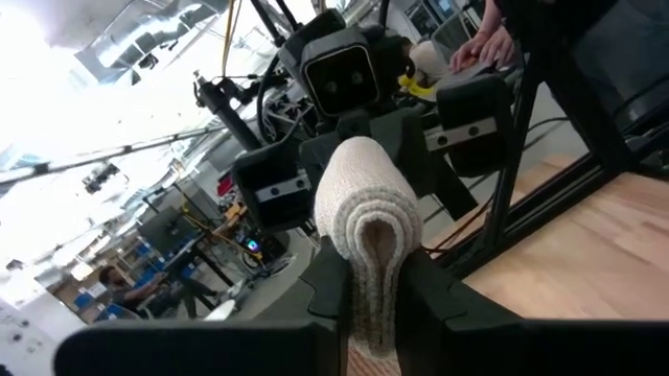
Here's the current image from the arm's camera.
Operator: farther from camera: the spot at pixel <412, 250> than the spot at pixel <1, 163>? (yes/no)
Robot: No.
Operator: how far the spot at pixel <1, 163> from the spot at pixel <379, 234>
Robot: 4.11 metres.
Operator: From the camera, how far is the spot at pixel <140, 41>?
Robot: 3.13 metres.
